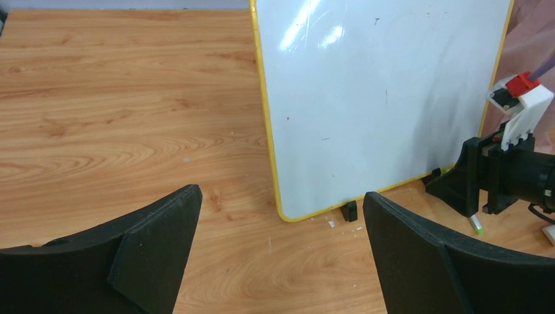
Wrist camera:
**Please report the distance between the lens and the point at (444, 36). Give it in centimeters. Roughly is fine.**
34

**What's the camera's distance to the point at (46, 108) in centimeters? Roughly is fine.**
42

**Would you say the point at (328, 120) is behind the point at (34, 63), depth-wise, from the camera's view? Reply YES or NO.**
NO

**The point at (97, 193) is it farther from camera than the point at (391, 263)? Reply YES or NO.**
YES

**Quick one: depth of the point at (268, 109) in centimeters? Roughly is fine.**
29

